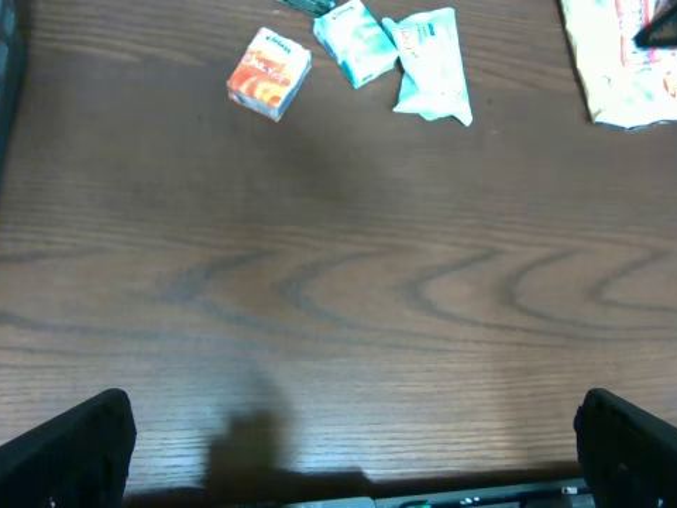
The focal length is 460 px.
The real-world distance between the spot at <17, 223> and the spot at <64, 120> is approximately 9.9 centimetres.
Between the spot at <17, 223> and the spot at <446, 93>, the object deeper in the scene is the spot at <446, 93>.
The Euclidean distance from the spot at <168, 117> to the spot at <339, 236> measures 19.1 centimetres.
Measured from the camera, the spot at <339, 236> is 42.6 centimetres away.
